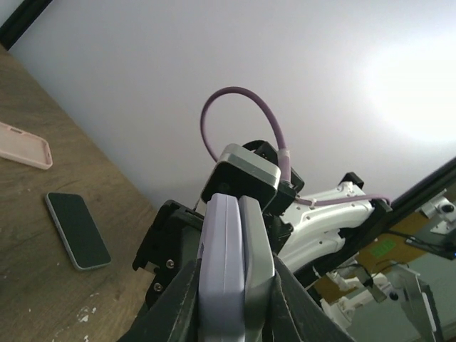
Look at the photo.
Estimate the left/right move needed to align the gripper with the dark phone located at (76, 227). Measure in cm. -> 25.7 centimeters left.
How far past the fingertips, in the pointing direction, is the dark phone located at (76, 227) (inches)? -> 12.1 inches.
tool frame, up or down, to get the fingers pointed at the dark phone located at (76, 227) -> Down.
